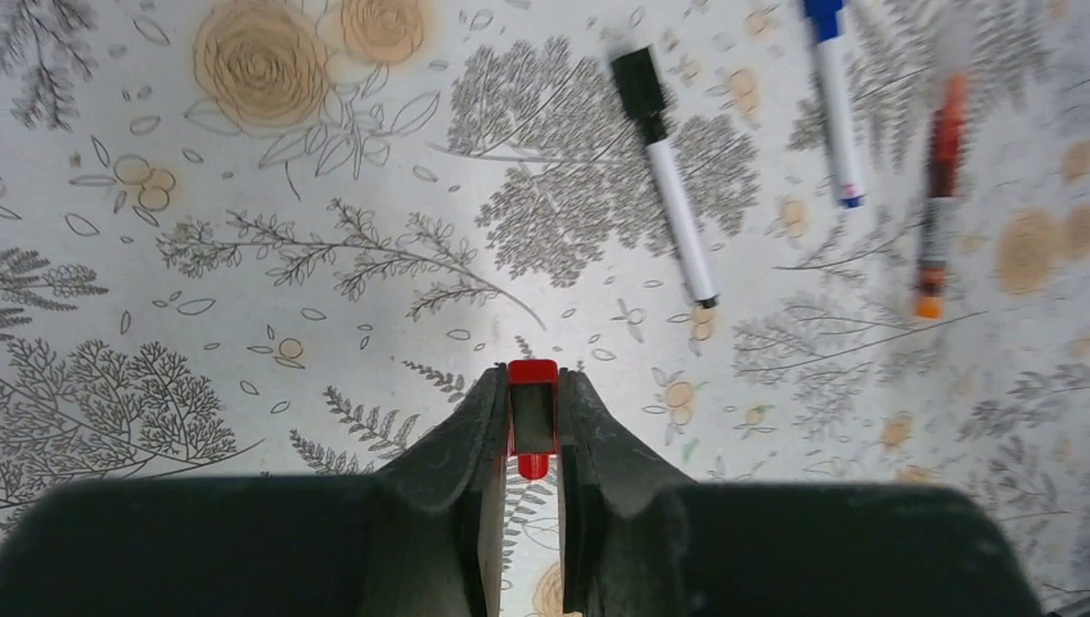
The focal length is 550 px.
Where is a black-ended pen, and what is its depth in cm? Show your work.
Position in the image: (634, 67)
Endpoints: (628, 54), (708, 308)
Span in the image = √((708 − 628)² + (308 − 54)²) = 266 px
True span ≈ 10.2 cm
Distance from the camera = focal length × true span ÷ span in the image = 550 × 10.2 ÷ 266 = 21.1 cm
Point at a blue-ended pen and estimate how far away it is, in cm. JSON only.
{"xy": [846, 166], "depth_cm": 23.8}
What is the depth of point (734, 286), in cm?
23.9
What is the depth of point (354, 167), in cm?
18.7
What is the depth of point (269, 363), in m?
0.19
